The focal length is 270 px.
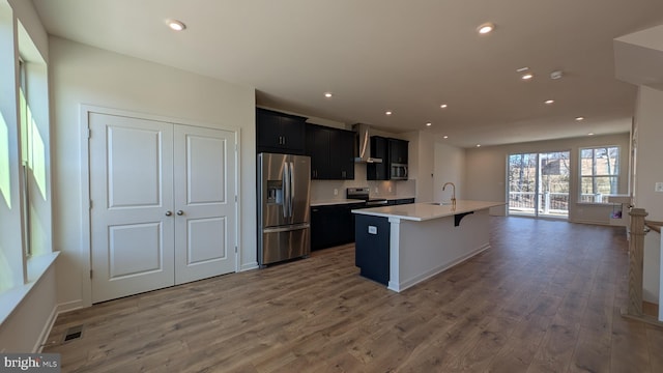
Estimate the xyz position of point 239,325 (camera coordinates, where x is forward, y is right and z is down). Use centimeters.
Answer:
(238, -82, 125)

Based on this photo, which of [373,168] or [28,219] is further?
[373,168]

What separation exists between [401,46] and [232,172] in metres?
2.58

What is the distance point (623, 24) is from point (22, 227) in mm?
4752

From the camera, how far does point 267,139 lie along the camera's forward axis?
4168mm

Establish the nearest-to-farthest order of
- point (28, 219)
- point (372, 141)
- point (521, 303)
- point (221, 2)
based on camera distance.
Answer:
point (221, 2) < point (28, 219) < point (521, 303) < point (372, 141)

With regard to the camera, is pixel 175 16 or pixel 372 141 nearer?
pixel 175 16

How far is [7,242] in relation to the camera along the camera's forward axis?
170 cm

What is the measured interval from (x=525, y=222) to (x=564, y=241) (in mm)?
2749

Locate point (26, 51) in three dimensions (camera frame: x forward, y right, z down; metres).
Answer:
(2.20, -2.53, -1.12)

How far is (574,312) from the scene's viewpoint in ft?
8.54

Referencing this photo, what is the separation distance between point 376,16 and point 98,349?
341 cm

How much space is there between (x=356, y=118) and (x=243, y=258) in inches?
140

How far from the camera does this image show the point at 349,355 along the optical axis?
1.97 meters

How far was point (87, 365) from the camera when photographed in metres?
1.87

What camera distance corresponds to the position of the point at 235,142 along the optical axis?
3.64 m

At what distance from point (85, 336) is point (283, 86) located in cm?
333

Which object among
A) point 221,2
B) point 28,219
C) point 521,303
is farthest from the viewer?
point 521,303

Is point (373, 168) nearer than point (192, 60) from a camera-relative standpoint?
No

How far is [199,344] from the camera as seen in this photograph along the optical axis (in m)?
2.11

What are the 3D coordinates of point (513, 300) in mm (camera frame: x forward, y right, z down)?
(2852, 1951, 1228)

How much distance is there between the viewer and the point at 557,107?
4613 mm

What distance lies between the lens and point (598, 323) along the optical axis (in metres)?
2.40
